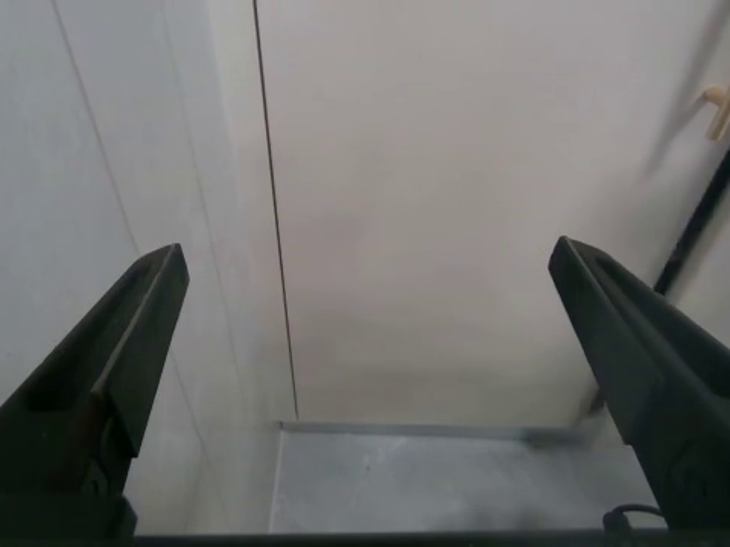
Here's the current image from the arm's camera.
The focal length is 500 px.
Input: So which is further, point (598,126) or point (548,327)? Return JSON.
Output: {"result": "point (548,327)"}
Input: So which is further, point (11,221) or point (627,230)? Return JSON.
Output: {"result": "point (627,230)"}
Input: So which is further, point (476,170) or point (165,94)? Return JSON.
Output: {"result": "point (476,170)"}
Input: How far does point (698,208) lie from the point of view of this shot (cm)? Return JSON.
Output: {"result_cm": 49.1}
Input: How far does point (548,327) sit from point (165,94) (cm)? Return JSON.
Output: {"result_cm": 48.5}
